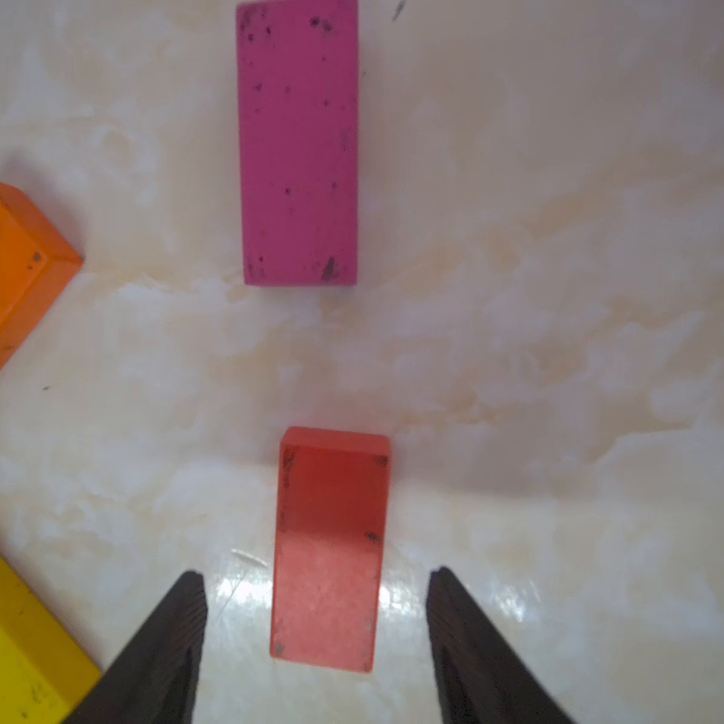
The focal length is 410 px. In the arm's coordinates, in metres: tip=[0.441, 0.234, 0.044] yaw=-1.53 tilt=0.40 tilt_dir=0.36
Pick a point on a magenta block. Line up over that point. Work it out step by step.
Magenta block: pixel (297, 144)
Going straight down, the gripper lands at: (324, 531)
Error right in the picture: about -0.006 m
Error up in the picture: about 0.099 m
Picture right, in the arm's axes = (cos(yaw), sin(yaw)) = (cos(-1.53), sin(-1.53)) = (0.041, -0.999)
Picture up, in the arm's axes = (-sin(yaw), cos(yaw)) = (0.999, 0.041)
Move = error right * picture right + error up * picture up = -0.006 * (0.041, -0.999) + 0.099 * (0.999, 0.041) = (0.099, 0.010) m
Goal = tip + move = (0.441, 0.234) + (0.099, 0.010) = (0.540, 0.244) m
Distance to move = sqrt(0.099^2 + 0.010^2) = 0.100 m
Lined up already (within 0.02 m)? 0.100 >= 0.02, so no
